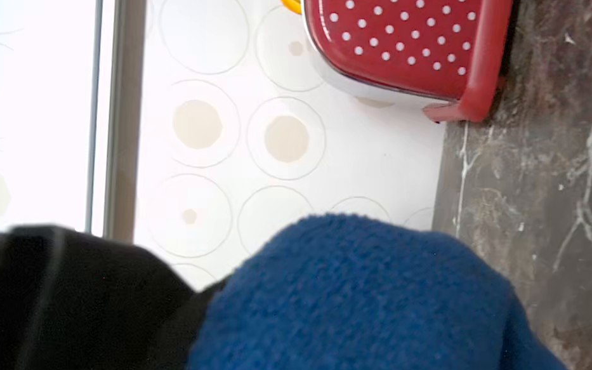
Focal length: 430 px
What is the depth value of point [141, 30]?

600 millimeters.

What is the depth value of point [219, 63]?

602 millimeters.

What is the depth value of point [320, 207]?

611 millimeters.

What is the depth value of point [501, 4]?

352 millimeters.

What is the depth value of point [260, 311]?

63 millimeters.

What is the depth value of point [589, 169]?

235 millimeters.

